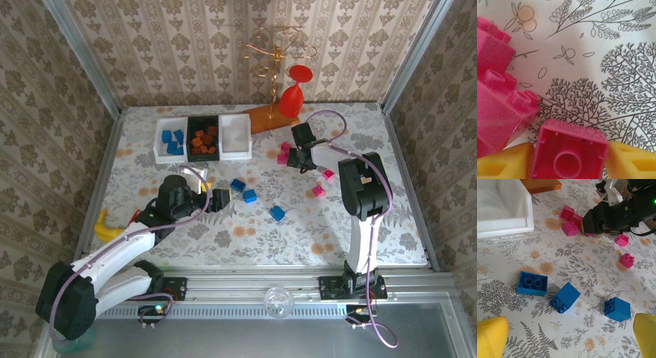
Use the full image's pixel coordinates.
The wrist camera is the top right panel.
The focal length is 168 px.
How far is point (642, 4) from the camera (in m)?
0.095
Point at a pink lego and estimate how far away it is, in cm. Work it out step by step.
Location: (569, 172)
Edges: (535, 153), (602, 168)
Apparent span = sqrt((602 - 535)^2 + (168 - 153)^2) = 69 px
Real span ≈ 3.2 cm
Distance = focal length * real span / apparent span = 168 * 3.2 / 69 = 7.8 cm
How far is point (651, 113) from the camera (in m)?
0.094
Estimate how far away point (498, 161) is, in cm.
7.1
